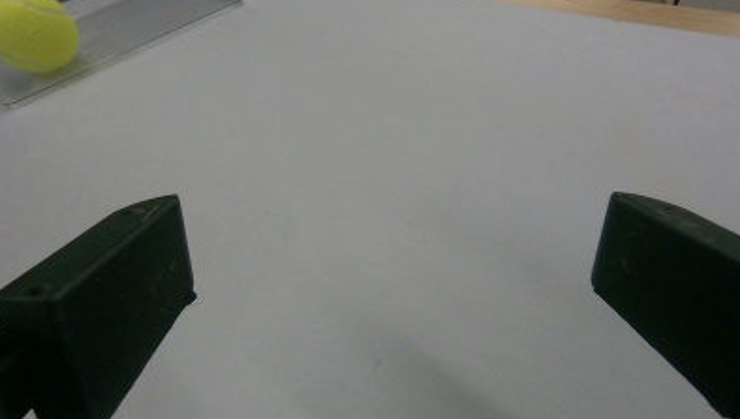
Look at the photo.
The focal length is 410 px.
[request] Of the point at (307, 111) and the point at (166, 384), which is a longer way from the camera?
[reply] point at (307, 111)
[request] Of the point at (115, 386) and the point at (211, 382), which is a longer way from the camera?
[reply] point at (211, 382)
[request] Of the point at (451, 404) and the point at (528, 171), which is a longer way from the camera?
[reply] point at (528, 171)
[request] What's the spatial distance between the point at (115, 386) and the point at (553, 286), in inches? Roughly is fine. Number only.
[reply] 6
